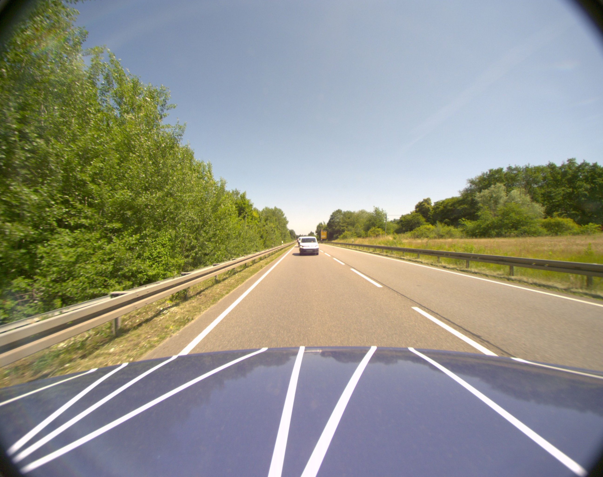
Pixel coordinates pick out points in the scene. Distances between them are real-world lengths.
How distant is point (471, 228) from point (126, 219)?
46767 millimetres

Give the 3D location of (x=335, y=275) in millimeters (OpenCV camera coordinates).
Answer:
(1414, 1505, 9191)

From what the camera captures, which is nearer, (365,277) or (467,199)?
(365,277)

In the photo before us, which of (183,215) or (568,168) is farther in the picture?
(568,168)

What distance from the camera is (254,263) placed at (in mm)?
13197

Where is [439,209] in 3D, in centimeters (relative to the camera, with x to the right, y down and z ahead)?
(4031, -909, 6230)

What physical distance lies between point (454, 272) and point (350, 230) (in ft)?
193

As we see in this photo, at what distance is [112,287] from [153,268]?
7.60ft

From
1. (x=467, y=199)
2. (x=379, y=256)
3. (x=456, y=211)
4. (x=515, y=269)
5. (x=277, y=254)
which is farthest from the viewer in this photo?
(x=456, y=211)

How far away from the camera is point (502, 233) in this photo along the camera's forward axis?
32640 millimetres

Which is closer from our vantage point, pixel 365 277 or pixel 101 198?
pixel 101 198

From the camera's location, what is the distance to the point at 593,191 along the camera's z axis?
37478 millimetres

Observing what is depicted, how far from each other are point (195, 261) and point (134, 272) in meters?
4.27

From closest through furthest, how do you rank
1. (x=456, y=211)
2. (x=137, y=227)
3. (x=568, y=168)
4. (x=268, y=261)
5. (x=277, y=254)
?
(x=137, y=227), (x=268, y=261), (x=277, y=254), (x=568, y=168), (x=456, y=211)

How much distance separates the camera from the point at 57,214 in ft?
15.8

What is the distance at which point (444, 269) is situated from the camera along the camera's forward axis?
32.9 ft

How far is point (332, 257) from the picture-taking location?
1824 centimetres

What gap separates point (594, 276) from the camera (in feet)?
16.7

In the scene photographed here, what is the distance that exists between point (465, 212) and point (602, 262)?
5815cm

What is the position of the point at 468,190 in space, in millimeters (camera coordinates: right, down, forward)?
(44836, -13627, 57212)

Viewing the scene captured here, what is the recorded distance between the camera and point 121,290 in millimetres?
5372

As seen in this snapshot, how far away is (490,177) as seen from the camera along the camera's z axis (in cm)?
4921

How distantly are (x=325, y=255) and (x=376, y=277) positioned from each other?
11.4 metres
